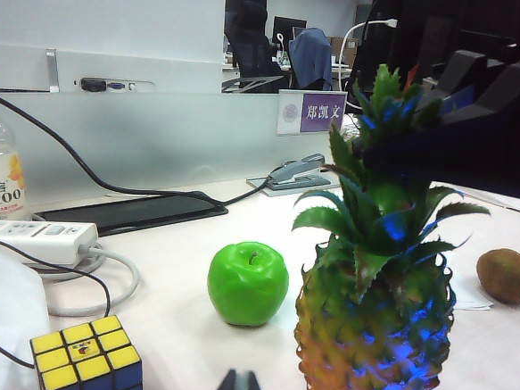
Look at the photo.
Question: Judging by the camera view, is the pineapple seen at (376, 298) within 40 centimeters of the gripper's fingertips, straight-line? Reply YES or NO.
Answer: YES

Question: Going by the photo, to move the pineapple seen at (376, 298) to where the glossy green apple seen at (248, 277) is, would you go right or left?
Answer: left

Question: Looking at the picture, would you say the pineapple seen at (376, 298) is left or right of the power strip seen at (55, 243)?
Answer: right

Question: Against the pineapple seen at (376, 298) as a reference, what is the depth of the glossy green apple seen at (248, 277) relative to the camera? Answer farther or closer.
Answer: farther

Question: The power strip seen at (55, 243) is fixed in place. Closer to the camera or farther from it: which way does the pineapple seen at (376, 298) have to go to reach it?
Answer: farther

